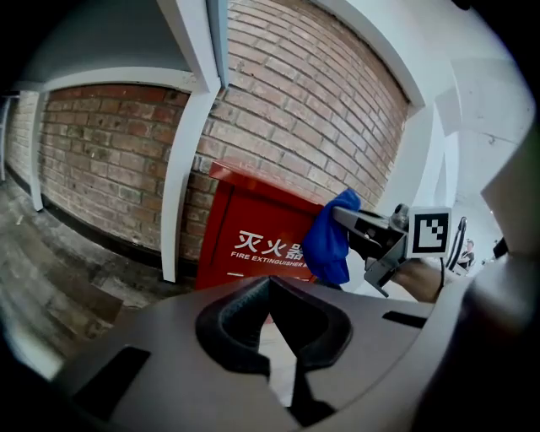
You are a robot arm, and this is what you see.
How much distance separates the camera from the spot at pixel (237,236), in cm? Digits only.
23
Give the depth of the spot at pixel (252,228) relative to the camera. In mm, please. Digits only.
232
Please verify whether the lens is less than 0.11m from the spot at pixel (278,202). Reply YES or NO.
NO.
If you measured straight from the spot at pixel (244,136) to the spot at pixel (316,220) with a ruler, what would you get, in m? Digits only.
0.33
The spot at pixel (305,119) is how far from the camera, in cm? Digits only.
38
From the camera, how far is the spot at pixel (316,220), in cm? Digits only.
23
